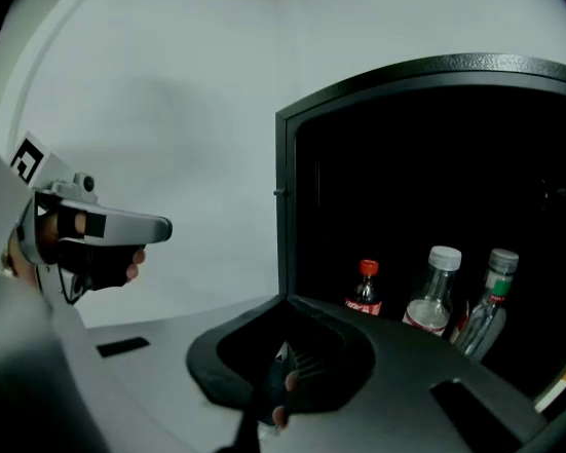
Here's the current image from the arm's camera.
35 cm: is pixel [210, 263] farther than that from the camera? Yep
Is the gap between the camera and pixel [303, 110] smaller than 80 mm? Nope
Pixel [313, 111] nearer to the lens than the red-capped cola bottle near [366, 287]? Yep
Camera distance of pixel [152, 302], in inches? 14.3 in
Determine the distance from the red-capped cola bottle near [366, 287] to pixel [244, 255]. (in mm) 442 mm
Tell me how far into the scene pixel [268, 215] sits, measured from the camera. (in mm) 614 mm
